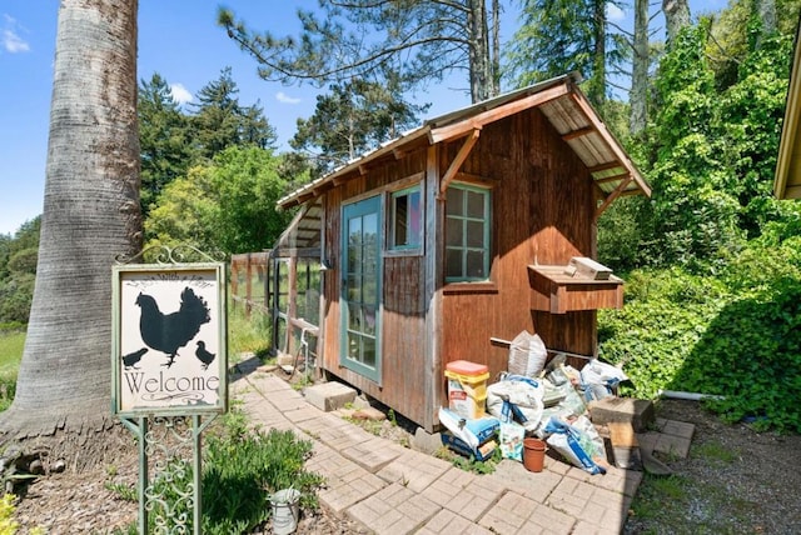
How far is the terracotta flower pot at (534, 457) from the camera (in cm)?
309.0
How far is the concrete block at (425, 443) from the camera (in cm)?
349.6
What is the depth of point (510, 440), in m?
3.31
